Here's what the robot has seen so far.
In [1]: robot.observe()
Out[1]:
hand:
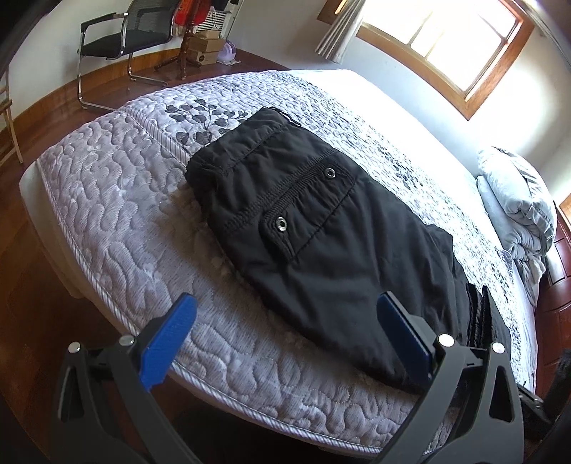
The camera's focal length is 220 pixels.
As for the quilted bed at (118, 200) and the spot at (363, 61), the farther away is the spot at (363, 61).
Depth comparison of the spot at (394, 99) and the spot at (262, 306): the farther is the spot at (394, 99).
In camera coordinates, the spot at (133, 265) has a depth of 0.153m.
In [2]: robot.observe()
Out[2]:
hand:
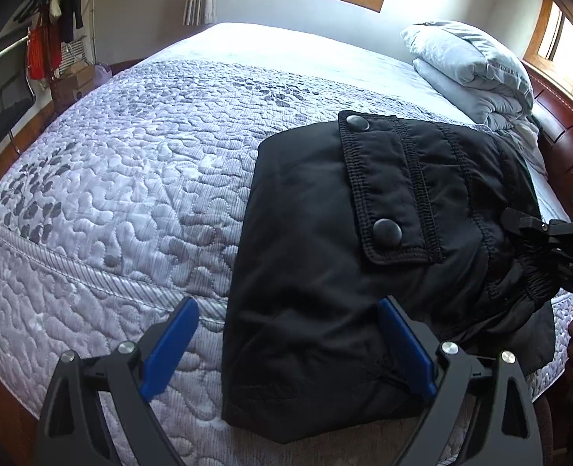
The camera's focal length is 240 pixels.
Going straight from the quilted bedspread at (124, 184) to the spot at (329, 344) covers 0.234m.
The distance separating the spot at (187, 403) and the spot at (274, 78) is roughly 0.585m.
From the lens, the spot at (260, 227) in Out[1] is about 0.178m away.
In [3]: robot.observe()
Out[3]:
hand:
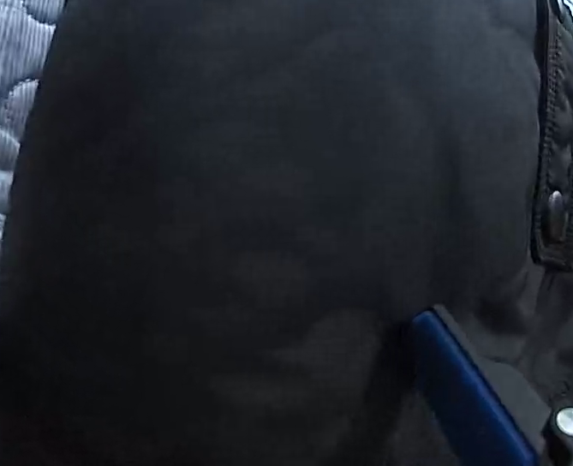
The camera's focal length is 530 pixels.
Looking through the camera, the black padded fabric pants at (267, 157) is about 0.107m away.
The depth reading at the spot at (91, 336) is 0.101m.
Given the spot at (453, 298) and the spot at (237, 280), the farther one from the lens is the spot at (453, 298).
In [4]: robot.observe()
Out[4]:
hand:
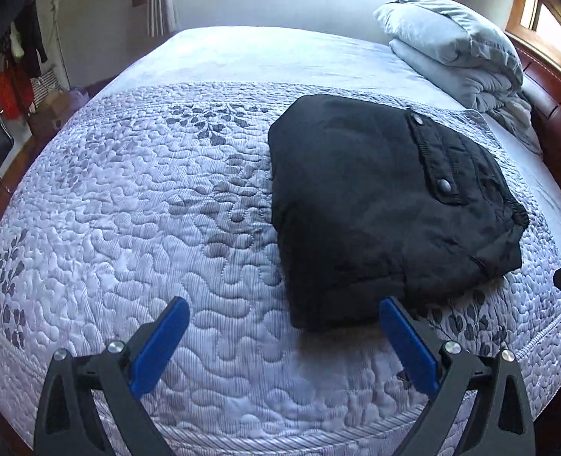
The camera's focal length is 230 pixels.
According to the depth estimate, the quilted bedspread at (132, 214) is 0.220m from the camera.
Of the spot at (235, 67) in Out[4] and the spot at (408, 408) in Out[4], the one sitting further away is the spot at (235, 67) in Out[4].
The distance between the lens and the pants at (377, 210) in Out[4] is 0.152m.
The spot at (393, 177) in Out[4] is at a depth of 0.170m.
